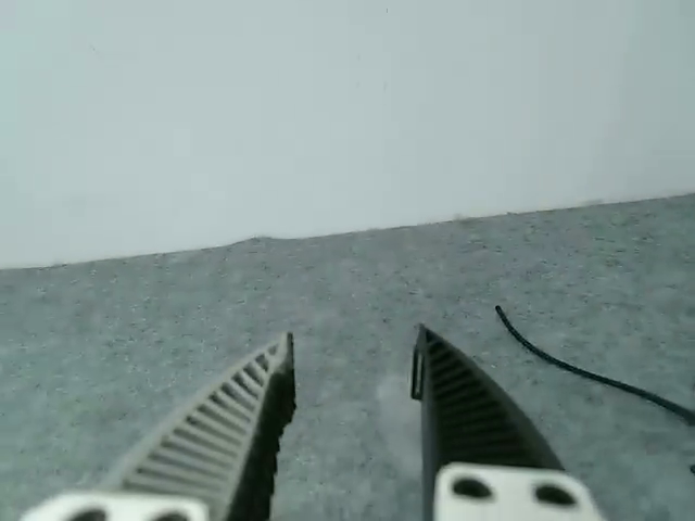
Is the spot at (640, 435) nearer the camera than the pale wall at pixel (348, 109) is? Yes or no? Yes.
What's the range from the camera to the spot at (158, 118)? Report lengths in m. 0.385 meters.
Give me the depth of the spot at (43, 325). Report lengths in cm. 38.3 centimeters.
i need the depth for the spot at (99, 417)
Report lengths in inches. 11.7 inches.
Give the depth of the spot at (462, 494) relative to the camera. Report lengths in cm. 7.5 centimeters.
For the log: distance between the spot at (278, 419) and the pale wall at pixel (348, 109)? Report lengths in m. 0.316 meters.
